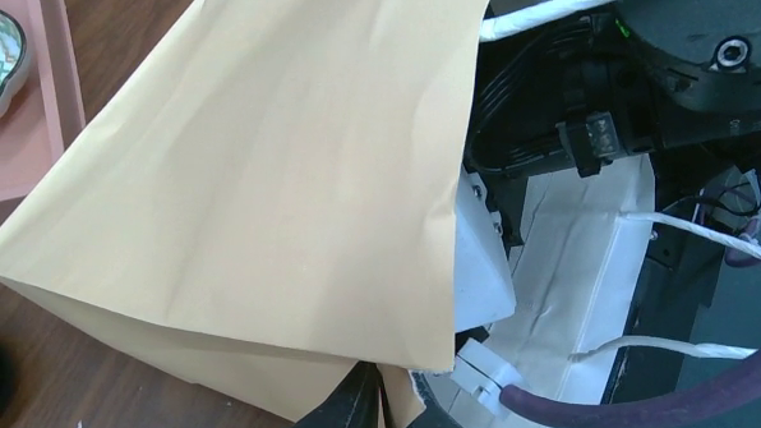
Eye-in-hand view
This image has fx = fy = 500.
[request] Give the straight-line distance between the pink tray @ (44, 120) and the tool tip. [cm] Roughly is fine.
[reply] 33 centimeters
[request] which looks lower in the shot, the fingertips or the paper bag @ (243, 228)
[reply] the fingertips
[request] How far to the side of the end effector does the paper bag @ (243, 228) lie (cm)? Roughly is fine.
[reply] left by 4 centimeters
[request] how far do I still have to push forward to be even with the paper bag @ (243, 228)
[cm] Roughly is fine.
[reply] 2 centimeters
